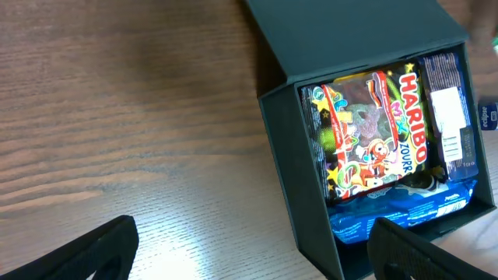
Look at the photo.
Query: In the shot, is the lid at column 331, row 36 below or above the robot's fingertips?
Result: above
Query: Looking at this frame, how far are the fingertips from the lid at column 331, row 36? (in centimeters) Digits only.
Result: 19.4
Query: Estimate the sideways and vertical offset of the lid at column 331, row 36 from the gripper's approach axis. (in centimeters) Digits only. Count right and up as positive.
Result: 7.2, 5.7
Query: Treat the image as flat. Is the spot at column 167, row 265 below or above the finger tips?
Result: below
